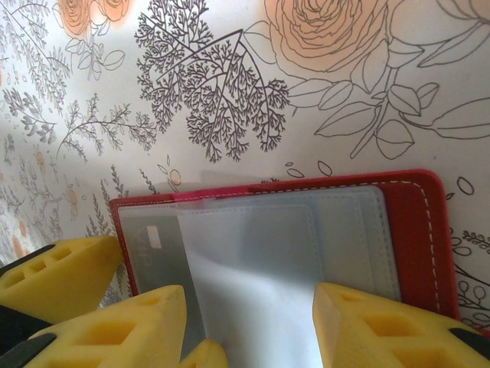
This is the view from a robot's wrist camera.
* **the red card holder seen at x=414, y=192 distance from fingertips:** 5.6 cm
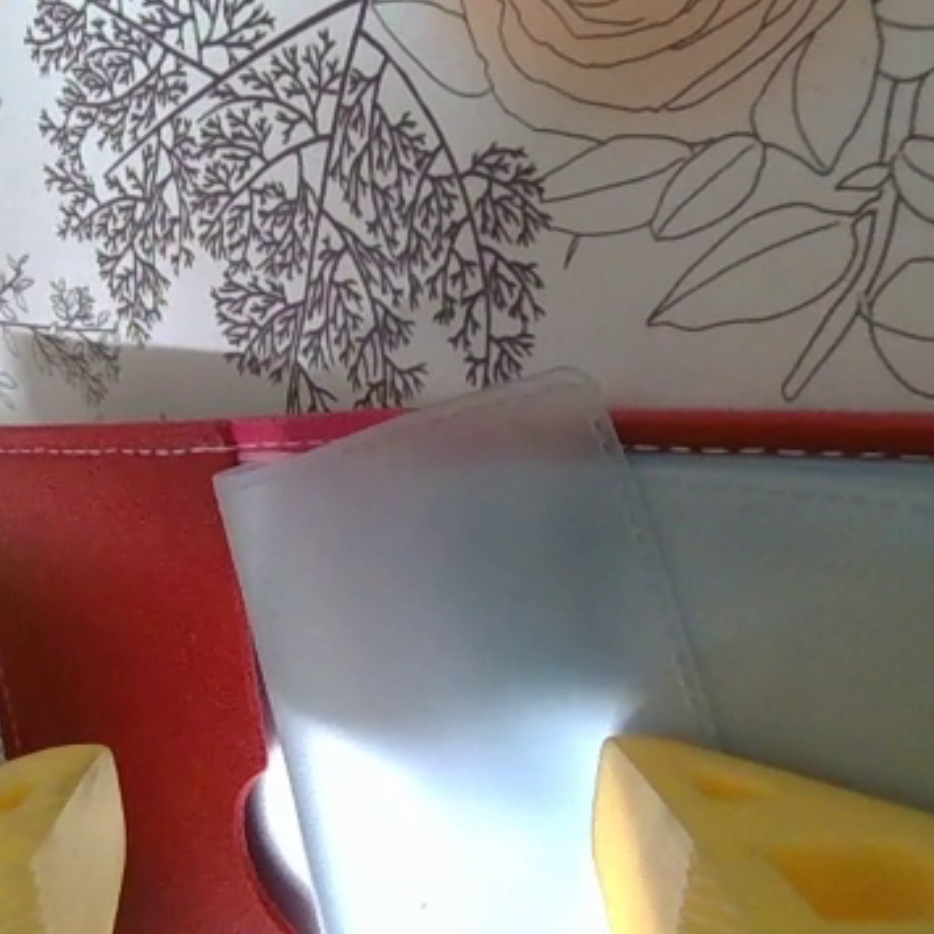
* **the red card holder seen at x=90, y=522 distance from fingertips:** 5.7 cm
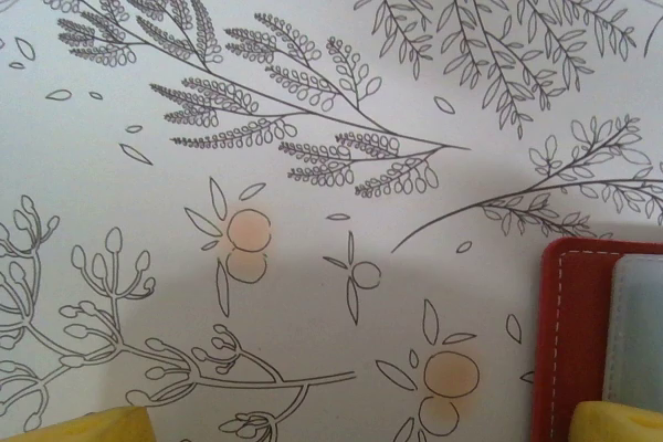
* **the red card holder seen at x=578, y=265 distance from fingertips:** 6.0 cm
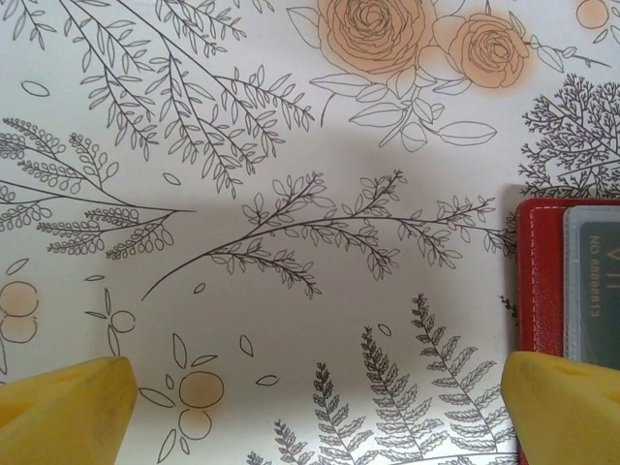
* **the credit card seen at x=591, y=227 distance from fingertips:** 9.5 cm
